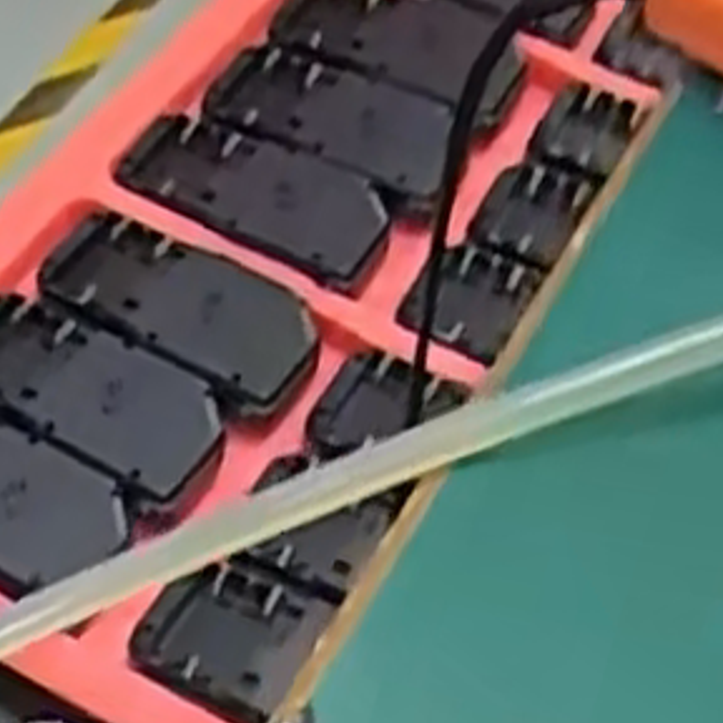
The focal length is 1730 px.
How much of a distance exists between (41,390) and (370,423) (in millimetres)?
129

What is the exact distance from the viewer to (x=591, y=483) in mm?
293

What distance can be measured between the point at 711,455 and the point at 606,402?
0.02 meters

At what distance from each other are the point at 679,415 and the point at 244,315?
1.349 ft

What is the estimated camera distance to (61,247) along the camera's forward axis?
69.5cm

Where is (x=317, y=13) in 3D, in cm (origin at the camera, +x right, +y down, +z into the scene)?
(-2.1, -15.9, 81.4)

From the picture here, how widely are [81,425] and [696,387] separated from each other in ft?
1.21

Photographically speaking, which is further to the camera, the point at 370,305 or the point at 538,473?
the point at 370,305

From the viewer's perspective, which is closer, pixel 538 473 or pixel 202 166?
pixel 538 473

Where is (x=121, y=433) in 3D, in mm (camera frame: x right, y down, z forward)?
(-88, 26, 628)

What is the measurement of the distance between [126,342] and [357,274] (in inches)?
3.84

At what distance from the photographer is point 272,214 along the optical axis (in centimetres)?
72.4

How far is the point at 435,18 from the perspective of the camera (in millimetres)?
818

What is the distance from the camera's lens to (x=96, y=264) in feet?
2.26

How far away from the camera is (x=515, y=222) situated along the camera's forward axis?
0.74m

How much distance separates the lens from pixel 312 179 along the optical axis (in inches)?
28.72

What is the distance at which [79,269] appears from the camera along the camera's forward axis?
68.2cm

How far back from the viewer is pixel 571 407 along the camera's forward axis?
0.29m

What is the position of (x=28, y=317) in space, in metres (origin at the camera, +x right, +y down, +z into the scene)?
(-0.130, -0.018, 0.673)

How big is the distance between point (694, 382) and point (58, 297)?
0.42 metres
